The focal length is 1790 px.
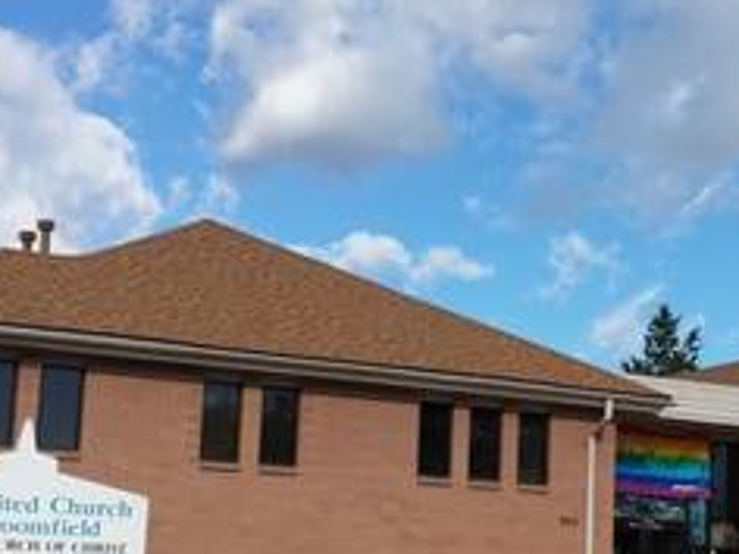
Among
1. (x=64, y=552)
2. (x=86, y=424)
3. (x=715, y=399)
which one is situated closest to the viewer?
(x=64, y=552)

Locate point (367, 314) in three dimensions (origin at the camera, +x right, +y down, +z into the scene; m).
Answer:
(-0.02, 0.59, 28.10)

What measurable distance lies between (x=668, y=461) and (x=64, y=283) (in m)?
10.9

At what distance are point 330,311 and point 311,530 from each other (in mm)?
3618

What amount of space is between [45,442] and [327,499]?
4.10 metres

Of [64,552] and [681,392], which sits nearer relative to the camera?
[64,552]

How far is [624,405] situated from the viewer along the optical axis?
28.4 metres

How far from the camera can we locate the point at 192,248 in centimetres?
2846

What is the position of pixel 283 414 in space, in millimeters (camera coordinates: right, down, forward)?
(-1238, 2002, 26258)

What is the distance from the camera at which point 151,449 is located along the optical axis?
25185 mm

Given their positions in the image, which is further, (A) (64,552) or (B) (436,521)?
(B) (436,521)

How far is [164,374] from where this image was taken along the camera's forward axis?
83.4 ft

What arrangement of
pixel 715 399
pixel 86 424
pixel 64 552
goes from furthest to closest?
pixel 715 399, pixel 86 424, pixel 64 552

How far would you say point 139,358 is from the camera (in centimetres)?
2515

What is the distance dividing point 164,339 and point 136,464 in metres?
1.77

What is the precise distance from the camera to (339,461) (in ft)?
86.3

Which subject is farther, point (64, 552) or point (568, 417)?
point (568, 417)

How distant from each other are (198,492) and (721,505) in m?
10.6

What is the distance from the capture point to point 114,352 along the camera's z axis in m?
24.9

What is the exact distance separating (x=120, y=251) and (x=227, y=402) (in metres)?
3.29

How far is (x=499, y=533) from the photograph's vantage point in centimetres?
2729

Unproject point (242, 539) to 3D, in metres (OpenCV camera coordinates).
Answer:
(-1.78, 3.71, 25.54)

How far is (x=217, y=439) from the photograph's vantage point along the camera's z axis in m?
25.8
